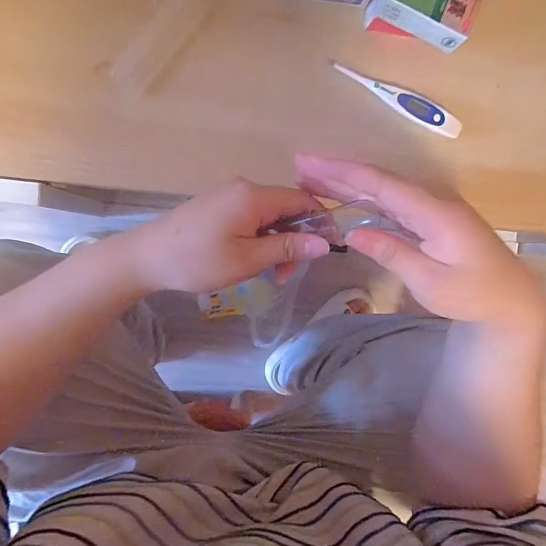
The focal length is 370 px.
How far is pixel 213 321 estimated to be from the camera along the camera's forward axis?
29.68 inches

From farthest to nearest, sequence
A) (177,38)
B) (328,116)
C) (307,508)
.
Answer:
(307,508) → (328,116) → (177,38)

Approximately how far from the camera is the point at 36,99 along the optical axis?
0.28 metres

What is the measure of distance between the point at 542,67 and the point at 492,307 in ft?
0.84

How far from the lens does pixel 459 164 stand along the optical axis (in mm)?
349

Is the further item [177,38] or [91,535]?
[177,38]

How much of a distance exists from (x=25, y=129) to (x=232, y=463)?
14.63 inches

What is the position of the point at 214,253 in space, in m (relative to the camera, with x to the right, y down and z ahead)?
(-0.036, -0.012, 0.230)

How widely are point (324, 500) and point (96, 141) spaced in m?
0.39

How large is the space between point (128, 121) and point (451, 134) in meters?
0.27

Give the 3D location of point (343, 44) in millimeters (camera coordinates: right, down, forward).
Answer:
(58, -189, 309)

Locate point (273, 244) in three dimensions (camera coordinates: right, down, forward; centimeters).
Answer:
(0.0, -1.8, 23.7)

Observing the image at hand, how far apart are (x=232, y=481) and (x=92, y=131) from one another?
35.8 centimetres

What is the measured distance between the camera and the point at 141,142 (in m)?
0.30

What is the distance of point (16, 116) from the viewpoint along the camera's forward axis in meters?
0.28

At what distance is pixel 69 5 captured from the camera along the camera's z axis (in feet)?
0.92

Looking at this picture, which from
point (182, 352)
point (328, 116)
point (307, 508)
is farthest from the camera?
point (182, 352)

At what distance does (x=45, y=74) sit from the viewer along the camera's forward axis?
280 millimetres

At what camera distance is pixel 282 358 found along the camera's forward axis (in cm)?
75.8

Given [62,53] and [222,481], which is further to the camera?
[222,481]

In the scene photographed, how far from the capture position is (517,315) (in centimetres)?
23.9

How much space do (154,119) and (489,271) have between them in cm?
26.9
